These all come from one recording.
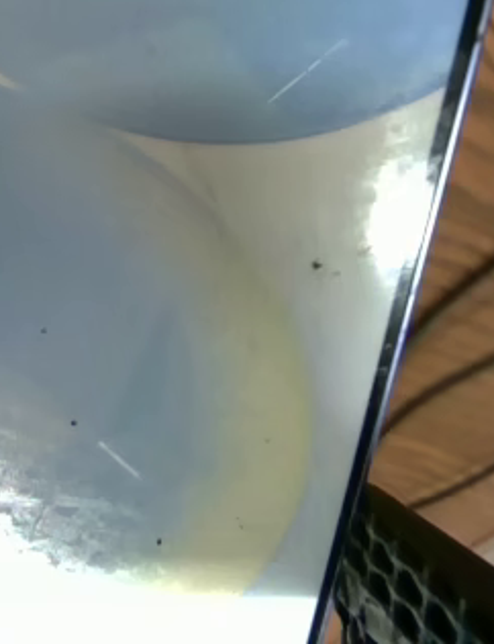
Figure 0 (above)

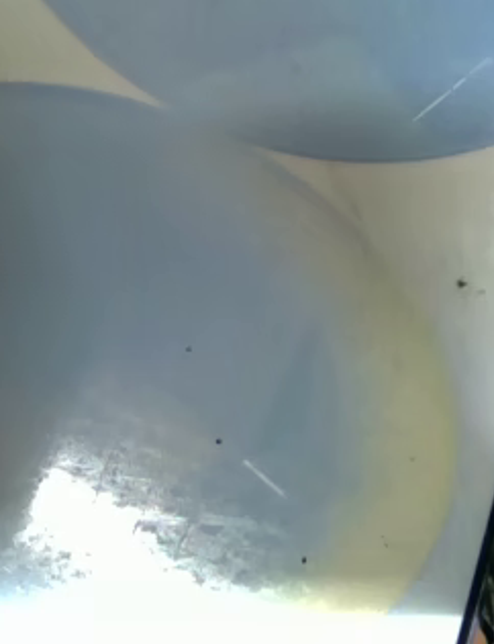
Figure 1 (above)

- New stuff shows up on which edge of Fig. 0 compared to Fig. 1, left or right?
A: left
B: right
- B
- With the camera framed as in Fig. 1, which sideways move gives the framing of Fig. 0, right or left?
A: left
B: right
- B
